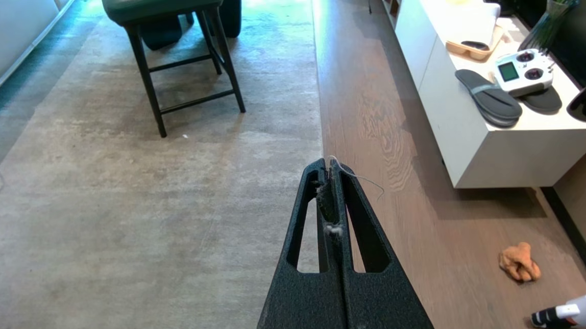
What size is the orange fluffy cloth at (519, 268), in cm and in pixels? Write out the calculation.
Actual size ≈ 12.1 cm
Edges: (511, 246), (525, 281)
Size in the image = sqrt((525 - 511)^2 + (281 - 246)^2) = 38 px
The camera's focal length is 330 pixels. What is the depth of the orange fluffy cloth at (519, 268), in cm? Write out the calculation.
Distance from the camera = focal length * actual size / size in the image = 330 * 12.1 / 38 = 105.1 cm
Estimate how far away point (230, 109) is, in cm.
168.1
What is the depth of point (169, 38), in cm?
199.0
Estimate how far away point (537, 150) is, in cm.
109.0
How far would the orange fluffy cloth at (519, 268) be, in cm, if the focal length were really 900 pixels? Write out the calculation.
Distance from the camera = focal length * actual size / size in the image = 900 * 12.1 / 38 = 286.6 cm
